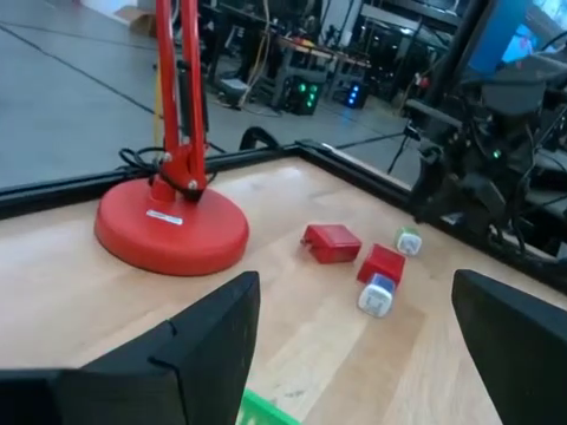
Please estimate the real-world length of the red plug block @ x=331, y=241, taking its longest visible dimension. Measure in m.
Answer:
0.069
